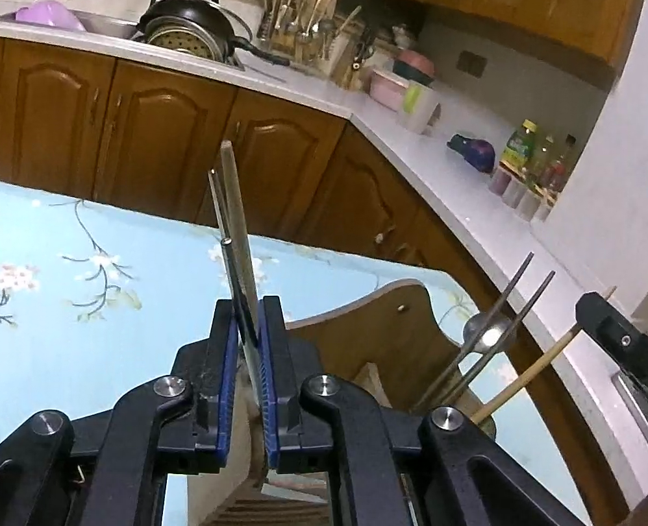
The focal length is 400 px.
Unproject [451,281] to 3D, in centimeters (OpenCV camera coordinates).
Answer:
(21.3, 3.4, 64.3)

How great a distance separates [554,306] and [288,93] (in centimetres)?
89.4

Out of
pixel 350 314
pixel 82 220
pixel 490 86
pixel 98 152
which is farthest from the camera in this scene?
pixel 490 86

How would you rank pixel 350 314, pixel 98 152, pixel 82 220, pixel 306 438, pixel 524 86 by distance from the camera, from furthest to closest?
pixel 524 86 → pixel 98 152 → pixel 82 220 → pixel 350 314 → pixel 306 438

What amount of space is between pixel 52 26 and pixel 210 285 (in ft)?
3.37

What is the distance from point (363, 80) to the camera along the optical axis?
151.6cm

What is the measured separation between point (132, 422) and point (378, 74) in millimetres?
1657

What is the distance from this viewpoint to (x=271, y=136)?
3.790ft

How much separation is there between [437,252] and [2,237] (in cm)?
73.4

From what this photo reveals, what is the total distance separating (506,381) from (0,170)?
54.91 inches

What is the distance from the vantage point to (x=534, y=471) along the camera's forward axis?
1.210 ft

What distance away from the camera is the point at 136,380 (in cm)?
27.6

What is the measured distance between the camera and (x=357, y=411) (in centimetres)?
7.4

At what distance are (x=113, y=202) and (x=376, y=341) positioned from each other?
46.34 inches

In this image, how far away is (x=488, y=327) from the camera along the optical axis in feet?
0.79

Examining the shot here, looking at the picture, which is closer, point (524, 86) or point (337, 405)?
point (337, 405)

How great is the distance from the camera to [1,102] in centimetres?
80.3

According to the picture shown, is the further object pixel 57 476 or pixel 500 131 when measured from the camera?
pixel 500 131

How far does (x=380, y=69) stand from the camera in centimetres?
150.3

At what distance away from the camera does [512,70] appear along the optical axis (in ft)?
4.11

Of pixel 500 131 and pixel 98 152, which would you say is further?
pixel 500 131

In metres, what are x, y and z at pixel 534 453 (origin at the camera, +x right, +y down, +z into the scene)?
(0.260, 0.231, 0.392)

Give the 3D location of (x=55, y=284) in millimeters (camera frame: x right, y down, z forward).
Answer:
(-236, 26, 300)
